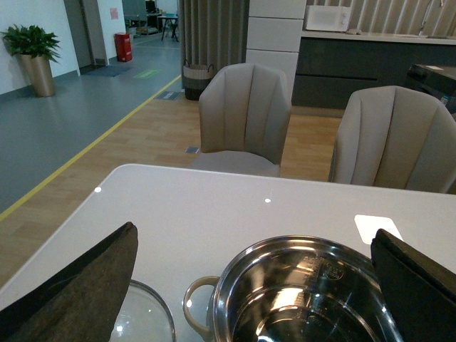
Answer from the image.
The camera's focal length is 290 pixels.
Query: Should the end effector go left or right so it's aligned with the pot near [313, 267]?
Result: right
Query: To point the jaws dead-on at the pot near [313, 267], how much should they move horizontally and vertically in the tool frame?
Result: 0.109 m right / 0.233 m down
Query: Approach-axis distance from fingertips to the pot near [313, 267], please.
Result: 0.194 m
